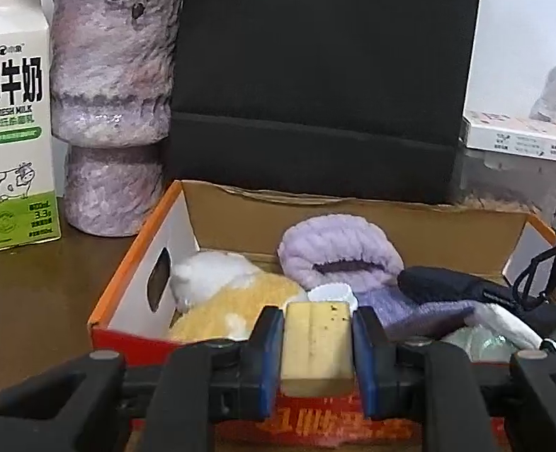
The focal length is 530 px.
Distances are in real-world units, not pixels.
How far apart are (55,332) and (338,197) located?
0.265 metres

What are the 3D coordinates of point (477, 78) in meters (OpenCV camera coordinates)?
(0.218, -0.161, 0.533)

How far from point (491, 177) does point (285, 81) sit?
8.29 inches

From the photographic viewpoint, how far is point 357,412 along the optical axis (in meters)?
0.265

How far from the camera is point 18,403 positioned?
0.264ft

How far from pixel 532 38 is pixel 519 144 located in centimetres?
17.9

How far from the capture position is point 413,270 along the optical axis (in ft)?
1.362

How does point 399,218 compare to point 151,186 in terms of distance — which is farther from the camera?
point 151,186

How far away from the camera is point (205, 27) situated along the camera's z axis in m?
0.425

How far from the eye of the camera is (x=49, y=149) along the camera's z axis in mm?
446

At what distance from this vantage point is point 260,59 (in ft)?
1.420

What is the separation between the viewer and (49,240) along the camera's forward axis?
1.565ft

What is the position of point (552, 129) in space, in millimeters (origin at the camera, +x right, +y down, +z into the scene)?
(257, -88, 442)

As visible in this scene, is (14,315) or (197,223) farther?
(197,223)

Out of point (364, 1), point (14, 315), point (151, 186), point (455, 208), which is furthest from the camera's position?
point (151, 186)

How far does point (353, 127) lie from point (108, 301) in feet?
0.873

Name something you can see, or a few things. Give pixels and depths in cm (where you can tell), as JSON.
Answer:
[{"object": "lilac band", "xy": [340, 249]}, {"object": "pale yellow block", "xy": [319, 346], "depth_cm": 13.6}, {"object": "box", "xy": [124, 285], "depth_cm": 29.9}]

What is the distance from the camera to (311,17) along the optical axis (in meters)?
0.416
